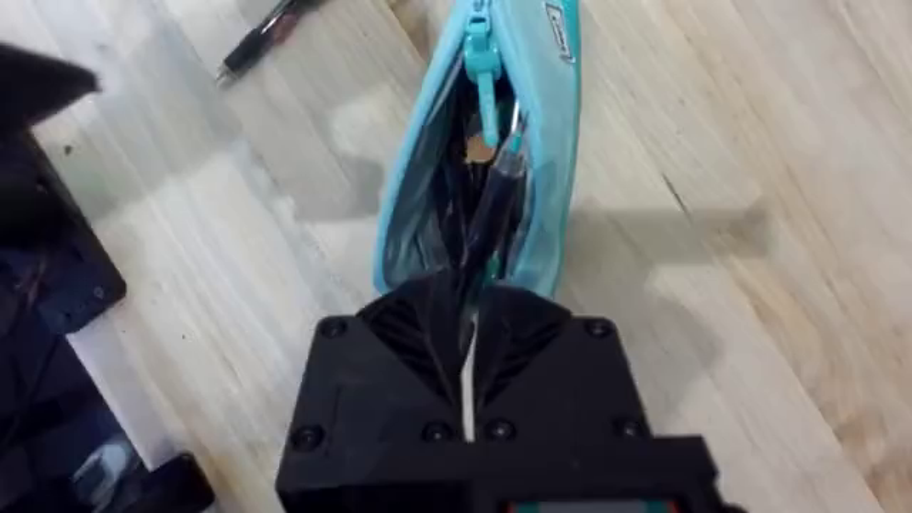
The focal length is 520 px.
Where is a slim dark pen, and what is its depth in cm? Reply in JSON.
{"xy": [267, 34], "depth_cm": 37.2}
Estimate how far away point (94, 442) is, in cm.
41.5
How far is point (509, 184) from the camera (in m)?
0.182
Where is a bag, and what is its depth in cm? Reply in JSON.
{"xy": [502, 79], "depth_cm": 26.9}
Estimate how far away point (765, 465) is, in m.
0.341
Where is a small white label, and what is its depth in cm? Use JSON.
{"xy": [559, 36], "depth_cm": 29.8}
